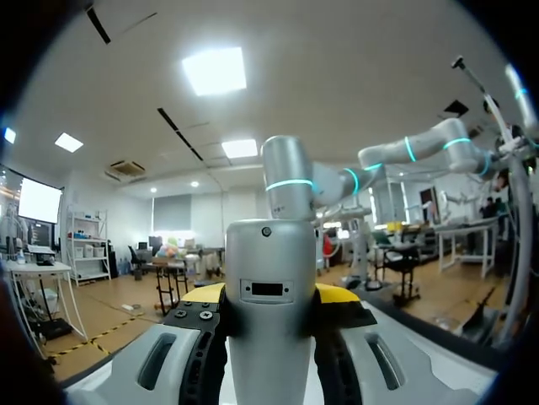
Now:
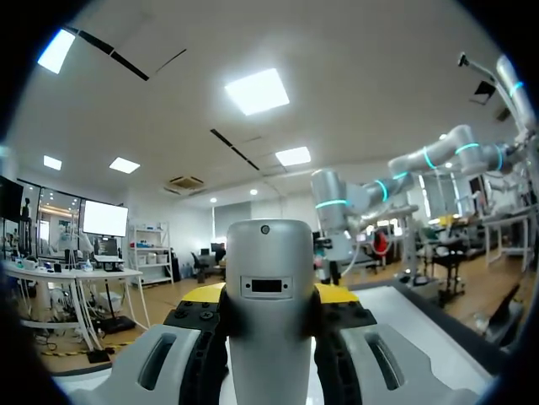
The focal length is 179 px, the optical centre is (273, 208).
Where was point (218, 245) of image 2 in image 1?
[156, 239]
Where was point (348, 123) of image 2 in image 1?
[304, 119]
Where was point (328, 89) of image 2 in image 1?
[291, 79]
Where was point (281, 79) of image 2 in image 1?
[244, 60]
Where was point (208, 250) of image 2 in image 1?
[146, 244]
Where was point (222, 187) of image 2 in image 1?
[164, 176]
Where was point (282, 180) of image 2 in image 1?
[225, 173]
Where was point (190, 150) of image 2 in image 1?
[134, 130]
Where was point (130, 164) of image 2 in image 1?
[74, 142]
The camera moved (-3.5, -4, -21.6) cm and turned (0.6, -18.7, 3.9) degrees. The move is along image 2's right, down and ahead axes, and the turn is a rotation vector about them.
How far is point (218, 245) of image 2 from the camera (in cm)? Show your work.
Match in image 1: (156, 239)
Lens distortion: too large to triangulate
Estimated depth ≈ 538.7 cm
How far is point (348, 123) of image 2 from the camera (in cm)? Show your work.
Match in image 1: (304, 119)
Lens distortion: too large to triangulate
Estimated depth ≈ 243.3 cm
